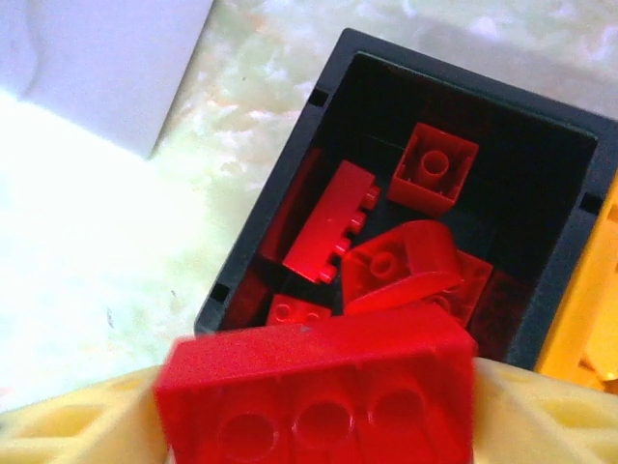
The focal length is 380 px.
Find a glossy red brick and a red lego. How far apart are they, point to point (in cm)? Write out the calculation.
Glossy red brick: at (370, 389), depth ≈ 6.8 cm
Red lego: at (436, 161), depth ≈ 18.6 cm
Difference in the image plane ≈ 8.2 cm
Depth difference = 18.6 − 6.8 = 11.8 cm
Distance = √(difference in the image plane² + depth difference²) = √(8.2² + 11.8²) = 14.4 cm
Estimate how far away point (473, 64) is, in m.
0.23
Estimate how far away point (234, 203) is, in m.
0.24
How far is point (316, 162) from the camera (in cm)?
17.5
